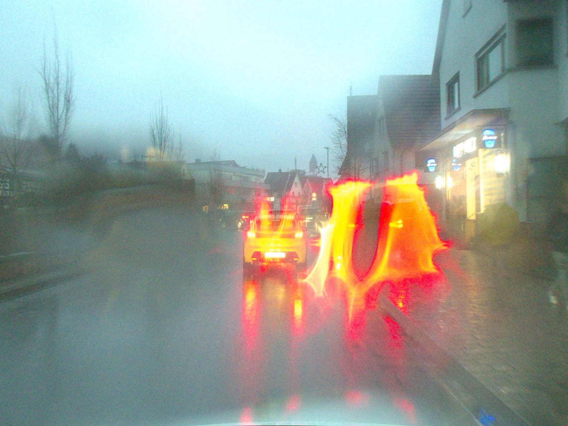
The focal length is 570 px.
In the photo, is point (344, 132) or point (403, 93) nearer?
point (344, 132)

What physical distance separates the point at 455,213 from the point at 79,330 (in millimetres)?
17118

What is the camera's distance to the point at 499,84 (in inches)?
626

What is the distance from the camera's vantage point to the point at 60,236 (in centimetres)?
1567

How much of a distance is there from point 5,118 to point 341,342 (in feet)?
67.7

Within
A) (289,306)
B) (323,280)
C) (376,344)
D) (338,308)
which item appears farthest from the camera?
(289,306)

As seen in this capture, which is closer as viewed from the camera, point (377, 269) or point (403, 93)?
point (377, 269)

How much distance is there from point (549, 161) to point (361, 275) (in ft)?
18.1

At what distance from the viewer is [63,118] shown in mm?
16229

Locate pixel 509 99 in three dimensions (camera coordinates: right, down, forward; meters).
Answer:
(5.89, -2.82, 15.00)

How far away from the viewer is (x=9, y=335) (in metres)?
7.09

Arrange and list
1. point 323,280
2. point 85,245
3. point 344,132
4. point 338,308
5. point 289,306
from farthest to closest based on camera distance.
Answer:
point 344,132 → point 85,245 → point 289,306 → point 323,280 → point 338,308

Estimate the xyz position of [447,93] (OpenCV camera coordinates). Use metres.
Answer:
(6.29, -4.38, 22.05)

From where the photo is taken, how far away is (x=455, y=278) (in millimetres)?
12581

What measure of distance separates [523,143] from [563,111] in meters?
1.17

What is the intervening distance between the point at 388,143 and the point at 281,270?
77.9ft

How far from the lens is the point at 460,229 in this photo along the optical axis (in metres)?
20.4

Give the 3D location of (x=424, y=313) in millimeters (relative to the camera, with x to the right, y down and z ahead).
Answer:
(2086, 1426, 8550)

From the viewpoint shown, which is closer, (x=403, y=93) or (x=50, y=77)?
(x=50, y=77)

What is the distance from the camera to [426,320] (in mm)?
8034

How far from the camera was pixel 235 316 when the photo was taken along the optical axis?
334 inches

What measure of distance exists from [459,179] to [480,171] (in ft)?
10.7

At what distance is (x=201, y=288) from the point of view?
37.3ft
